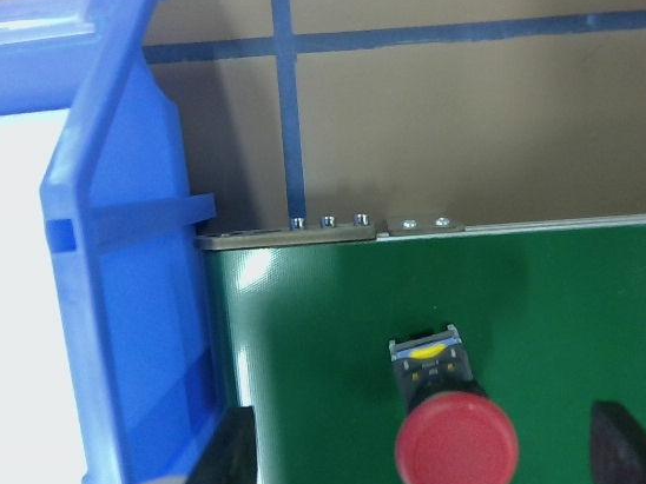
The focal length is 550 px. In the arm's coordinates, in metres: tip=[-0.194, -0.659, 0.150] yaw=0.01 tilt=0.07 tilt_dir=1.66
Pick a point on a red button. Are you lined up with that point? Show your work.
Red button: pixel (457, 449)
Where the gripper would land: (406, 343)
Error right in the picture: about 0.015 m
Error up in the picture: about -0.024 m
Picture right, in the arm's axes = (cos(yaw), sin(yaw)) = (cos(0.01), sin(0.01)) = (1.000, 0.010)
Picture up, in the arm's axes = (-sin(yaw), cos(yaw)) = (-0.010, 1.000)
Move = error right * picture right + error up * picture up = 0.015 * (1.000, 0.010) + (-0.024) * (-0.010, 1.000) = (0.015, -0.024) m
Goal = tip + move = (-0.194, -0.659) + (0.015, -0.024) = (-0.179, -0.683) m
Length of the move = sqrt(0.015^2 + (-0.024)^2) = 0.028 m
Lined up (within 0.02 m)? 0.028 >= 0.02, so no
